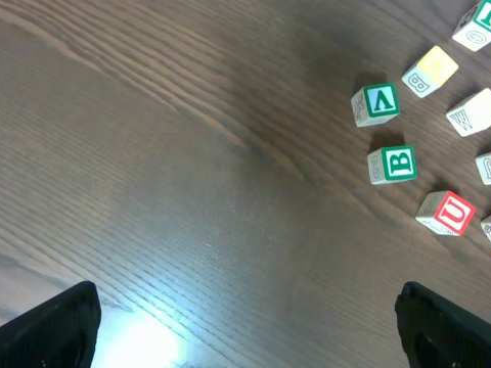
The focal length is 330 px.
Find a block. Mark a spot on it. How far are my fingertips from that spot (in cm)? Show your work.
Where the fingertips would meet: pixel (242, 302), depth ≈ 9.5 cm
Block: pixel (433, 70), depth ≈ 30.6 cm
Forward = object depth - fingertip depth = 30.6 - 9.5 = 21.1 cm
Right of the fingertips ≈ 17.4 cm
Down from the fingertips ≈ -14.0 cm
Distance = √(forward² + right² + down²) = √(21.1² + 17.4² + (-14.0)²) = 30.7 cm
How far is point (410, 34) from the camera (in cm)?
34.2
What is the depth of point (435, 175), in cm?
32.6
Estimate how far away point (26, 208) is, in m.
0.301
